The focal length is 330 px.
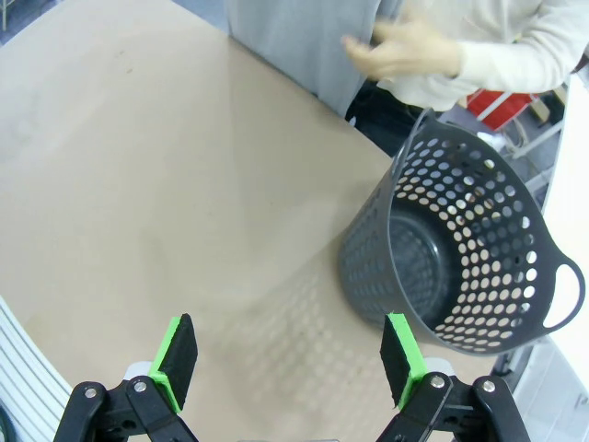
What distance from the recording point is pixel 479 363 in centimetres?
48.6

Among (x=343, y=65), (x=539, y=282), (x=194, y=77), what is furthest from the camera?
(x=194, y=77)

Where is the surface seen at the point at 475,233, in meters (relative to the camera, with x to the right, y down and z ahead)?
(0.274, 0.004, 0.456)

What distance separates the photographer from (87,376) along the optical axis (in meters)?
0.359

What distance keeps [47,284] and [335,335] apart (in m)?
0.419

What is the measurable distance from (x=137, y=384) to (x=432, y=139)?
1.237 feet

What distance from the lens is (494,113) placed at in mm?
1821

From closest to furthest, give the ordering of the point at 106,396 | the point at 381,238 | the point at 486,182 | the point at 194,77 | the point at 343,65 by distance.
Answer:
the point at 106,396
the point at 381,238
the point at 486,182
the point at 343,65
the point at 194,77

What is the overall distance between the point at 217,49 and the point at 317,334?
1.697 ft

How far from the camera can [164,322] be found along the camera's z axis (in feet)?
1.330

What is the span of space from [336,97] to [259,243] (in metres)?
0.274

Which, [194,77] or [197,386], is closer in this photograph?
[197,386]

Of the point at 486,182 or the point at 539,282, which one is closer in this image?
the point at 539,282

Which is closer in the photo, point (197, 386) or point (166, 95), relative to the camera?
point (197, 386)

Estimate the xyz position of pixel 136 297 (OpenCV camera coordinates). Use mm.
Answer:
(-209, 89, 405)

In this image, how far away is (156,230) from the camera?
0.436 metres

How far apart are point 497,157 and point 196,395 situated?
19.47 inches

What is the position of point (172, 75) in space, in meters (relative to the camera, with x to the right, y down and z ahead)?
(-0.210, -0.269, 0.509)

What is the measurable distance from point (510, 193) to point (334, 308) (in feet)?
0.955

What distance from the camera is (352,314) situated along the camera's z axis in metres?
0.465

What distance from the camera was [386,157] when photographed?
0.552 meters

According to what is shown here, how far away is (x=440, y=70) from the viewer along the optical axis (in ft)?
1.184

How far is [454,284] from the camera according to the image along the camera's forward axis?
50.0 centimetres
